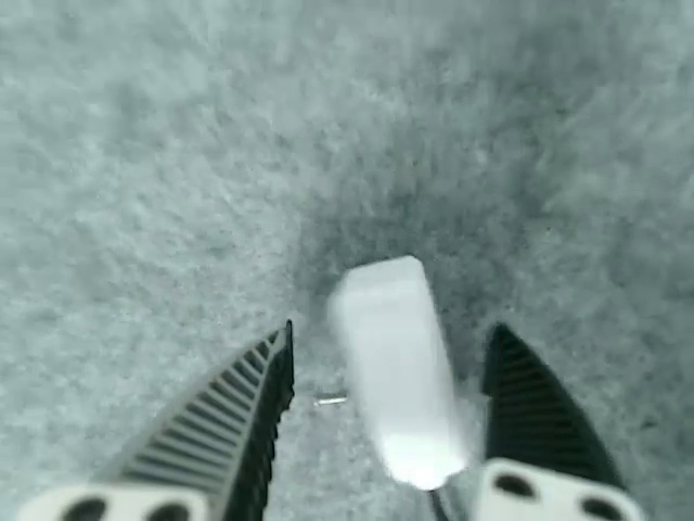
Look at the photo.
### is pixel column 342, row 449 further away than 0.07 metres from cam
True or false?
true

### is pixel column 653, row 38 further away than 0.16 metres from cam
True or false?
false

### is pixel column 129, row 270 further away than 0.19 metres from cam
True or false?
false

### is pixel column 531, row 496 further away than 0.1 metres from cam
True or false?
false

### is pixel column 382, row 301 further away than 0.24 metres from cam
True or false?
false

